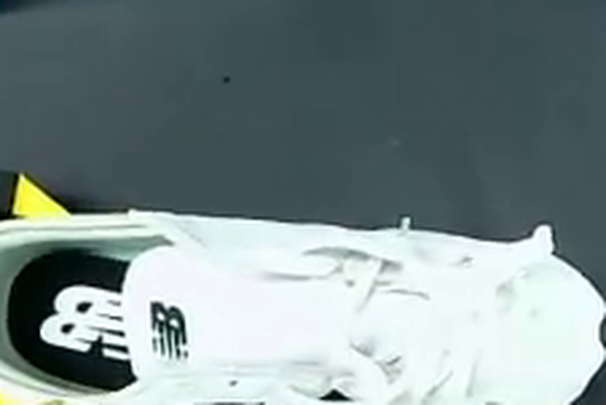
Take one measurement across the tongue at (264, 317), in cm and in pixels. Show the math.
Real size ≈ 7.5 cm
Edges: (124, 310), (343, 321)
Size in the image = √((343 − 124)² + (321 − 310)²) = 219 px
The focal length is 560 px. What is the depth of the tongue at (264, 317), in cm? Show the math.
Depth = focal length × real size / size in the image = 560 × 7.5 / 219 = 19.2 cm
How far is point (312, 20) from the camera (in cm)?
31.0
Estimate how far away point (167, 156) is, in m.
0.29
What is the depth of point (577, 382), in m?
0.21
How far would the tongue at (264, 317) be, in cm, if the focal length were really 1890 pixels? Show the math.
Depth = focal length × real size / size in the image = 1890 × 7.5 / 219 = 64.7 cm
